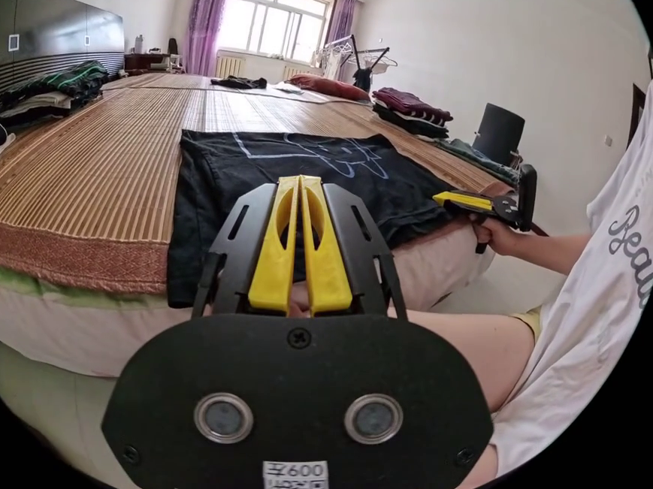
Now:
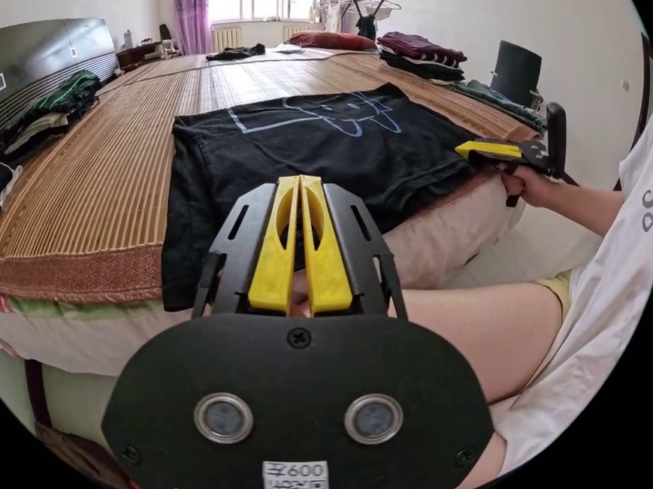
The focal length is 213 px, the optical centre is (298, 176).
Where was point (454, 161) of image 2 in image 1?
[433, 207]
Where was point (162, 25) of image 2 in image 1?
[172, 39]
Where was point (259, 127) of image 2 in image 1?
[262, 155]
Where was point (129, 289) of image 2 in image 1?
[128, 280]
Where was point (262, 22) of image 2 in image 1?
[266, 58]
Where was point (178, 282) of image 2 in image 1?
[186, 279]
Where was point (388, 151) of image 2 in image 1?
[376, 192]
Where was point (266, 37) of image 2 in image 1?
[267, 73]
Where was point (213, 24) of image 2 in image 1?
[219, 49]
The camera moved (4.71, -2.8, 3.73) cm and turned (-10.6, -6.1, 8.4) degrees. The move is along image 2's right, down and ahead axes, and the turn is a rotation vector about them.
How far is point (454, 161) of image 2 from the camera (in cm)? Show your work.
Match in image 1: (433, 207)
Lens distortion: too large to triangulate
Estimated depth ~ 42.0 cm
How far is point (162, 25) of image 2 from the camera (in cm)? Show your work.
Match in image 1: (172, 39)
Lens distortion: too large to triangulate
Estimated depth ~ 337.2 cm
